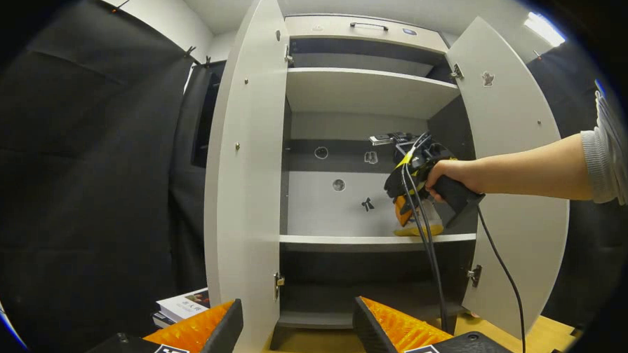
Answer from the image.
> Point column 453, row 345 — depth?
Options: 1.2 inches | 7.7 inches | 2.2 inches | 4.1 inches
2.2 inches
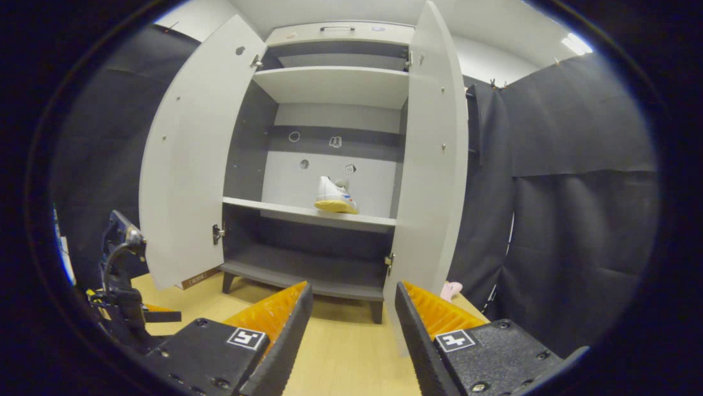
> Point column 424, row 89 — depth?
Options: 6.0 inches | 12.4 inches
12.4 inches
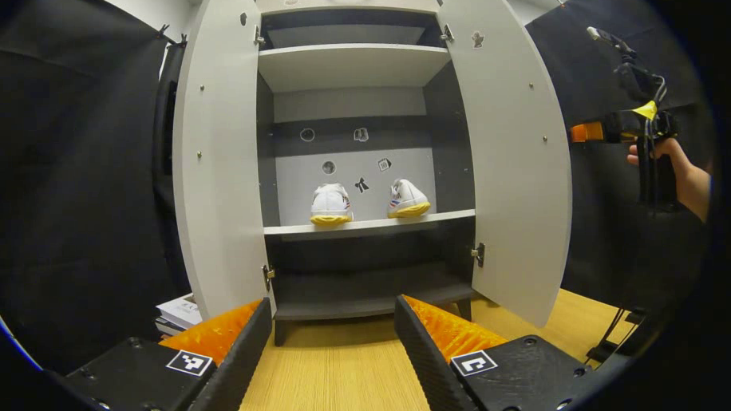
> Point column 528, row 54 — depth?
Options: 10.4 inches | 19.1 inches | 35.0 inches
10.4 inches
